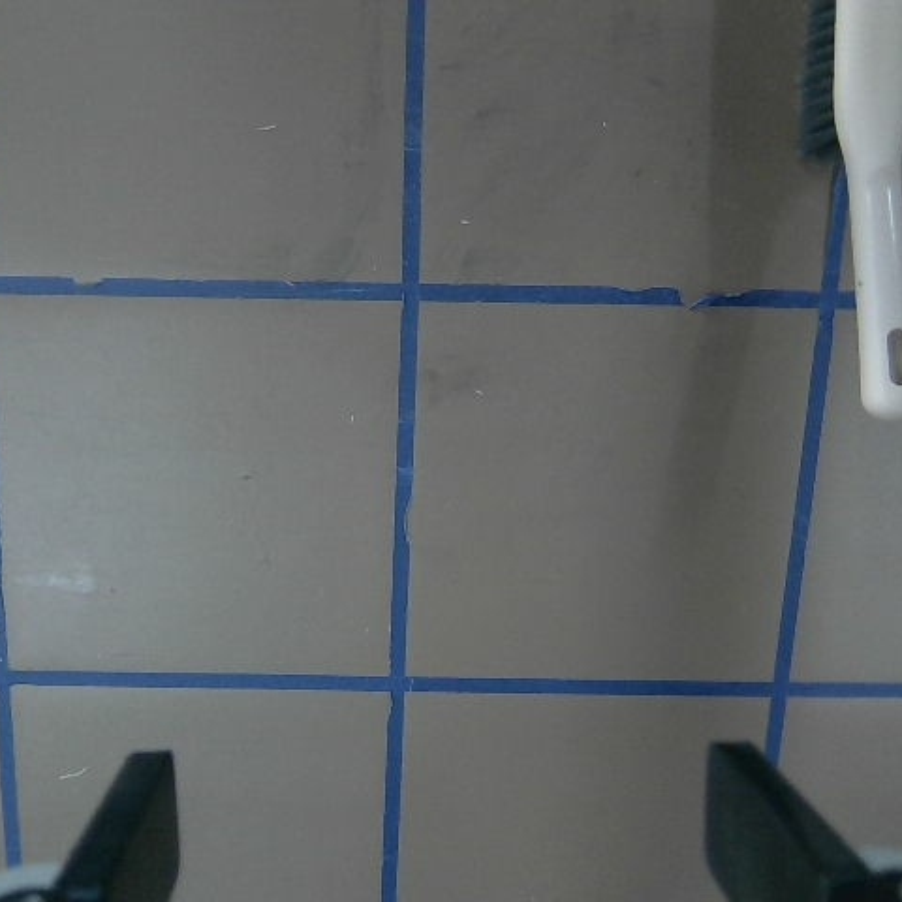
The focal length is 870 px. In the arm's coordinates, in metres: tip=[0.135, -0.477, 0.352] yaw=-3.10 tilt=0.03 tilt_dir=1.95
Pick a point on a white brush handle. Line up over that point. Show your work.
White brush handle: pixel (876, 29)
Spot straight below the gripper: (391, 473)
Error right in the picture ≈ 0.235 m
Error up in the picture ≈ 0.220 m
Picture right, in the arm's axes = (cos(yaw), sin(yaw)) = (cos(-3.10), sin(-3.10)) = (-0.999, -0.042)
Picture up, in the arm's axes = (-sin(yaw), cos(yaw)) = (0.042, -0.999)
Move = error right × picture right + error up × picture up = 0.235 × (-0.999, -0.042) + 0.220 × (0.042, -0.999) = (-0.226, -0.230) m
Goal = tip + move = (0.135, -0.477) + (-0.226, -0.230) = (-0.091, -0.707) m
Length of the move = √((-0.226)² + (-0.230)²) = 0.322 m
Lined up to begin with (within 0.02 m)? 0.322 ≥ 0.02, so no
